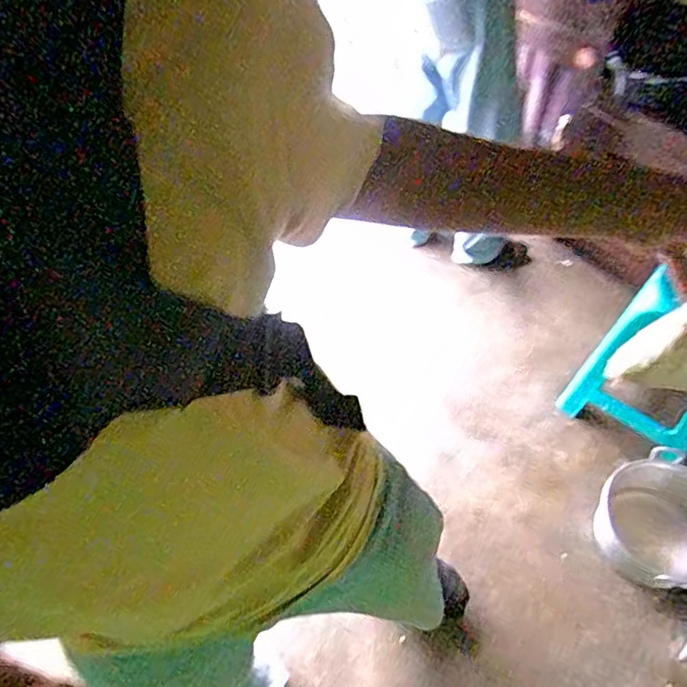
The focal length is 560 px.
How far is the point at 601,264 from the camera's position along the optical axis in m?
1.742

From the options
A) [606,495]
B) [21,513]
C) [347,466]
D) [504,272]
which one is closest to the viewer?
[21,513]

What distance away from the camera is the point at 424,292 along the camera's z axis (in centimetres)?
174.8

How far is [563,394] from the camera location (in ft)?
4.952

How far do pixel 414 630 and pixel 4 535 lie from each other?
111.1 cm

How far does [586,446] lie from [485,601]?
45.8 cm

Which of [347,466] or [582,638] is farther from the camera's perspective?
[582,638]

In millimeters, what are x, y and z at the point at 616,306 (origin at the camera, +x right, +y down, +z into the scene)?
(810, -110, 1665)

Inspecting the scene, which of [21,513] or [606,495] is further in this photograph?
[606,495]

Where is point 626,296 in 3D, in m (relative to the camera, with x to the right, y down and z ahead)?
(0.850, -0.141, 1.688)

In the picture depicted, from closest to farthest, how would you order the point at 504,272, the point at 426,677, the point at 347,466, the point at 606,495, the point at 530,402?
the point at 347,466, the point at 426,677, the point at 606,495, the point at 530,402, the point at 504,272

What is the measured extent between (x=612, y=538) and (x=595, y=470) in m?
0.162

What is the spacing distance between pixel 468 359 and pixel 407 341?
184 mm

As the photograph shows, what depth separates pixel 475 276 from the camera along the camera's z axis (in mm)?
1770

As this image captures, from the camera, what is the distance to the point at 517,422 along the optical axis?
58.49 inches

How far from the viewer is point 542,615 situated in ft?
4.018

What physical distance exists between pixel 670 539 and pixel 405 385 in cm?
71.5

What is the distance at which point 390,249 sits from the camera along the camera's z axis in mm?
1833

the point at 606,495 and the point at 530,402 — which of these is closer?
the point at 606,495

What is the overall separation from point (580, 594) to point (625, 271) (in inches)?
38.17

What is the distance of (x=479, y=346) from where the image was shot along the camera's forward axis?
164.2 cm

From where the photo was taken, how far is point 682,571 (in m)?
1.173

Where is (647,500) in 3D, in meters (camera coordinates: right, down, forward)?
(0.686, 0.353, 1.268)
